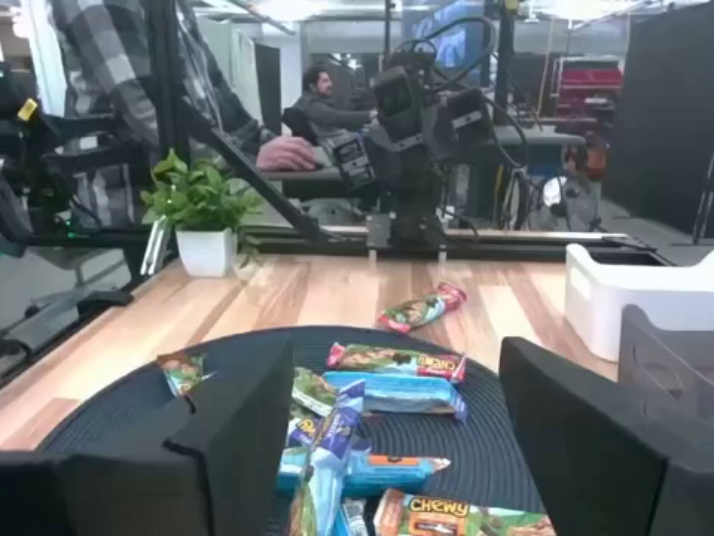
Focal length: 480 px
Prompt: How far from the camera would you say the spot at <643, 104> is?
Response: approx. 154.5 in

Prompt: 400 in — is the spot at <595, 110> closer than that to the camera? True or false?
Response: true

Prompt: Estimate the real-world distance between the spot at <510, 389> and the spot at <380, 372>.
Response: approx. 12.9 in

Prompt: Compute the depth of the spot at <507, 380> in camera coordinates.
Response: approx. 4.0 in

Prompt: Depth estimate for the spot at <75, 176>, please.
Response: approx. 32.2 in

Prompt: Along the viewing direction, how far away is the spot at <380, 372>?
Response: approx. 16.6 in

